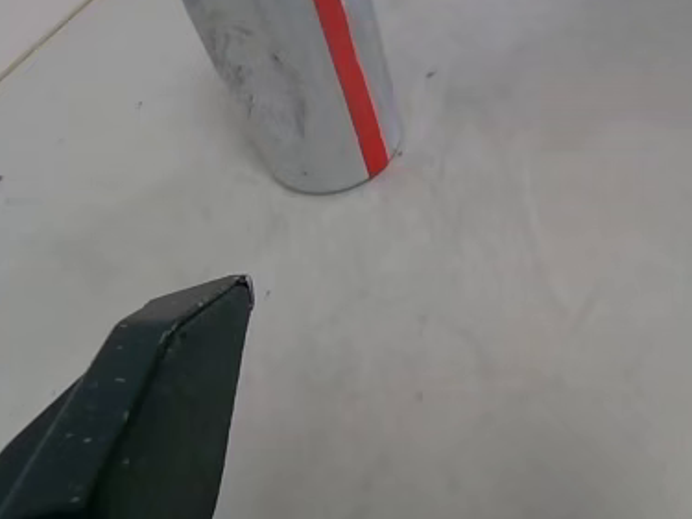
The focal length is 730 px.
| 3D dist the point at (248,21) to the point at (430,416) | 11.8 cm |
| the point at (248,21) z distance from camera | 20.2 cm |
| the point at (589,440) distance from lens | 18.0 cm |
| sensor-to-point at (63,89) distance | 33.3 cm |
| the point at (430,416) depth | 19.7 cm |
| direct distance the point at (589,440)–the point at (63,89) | 26.8 cm |
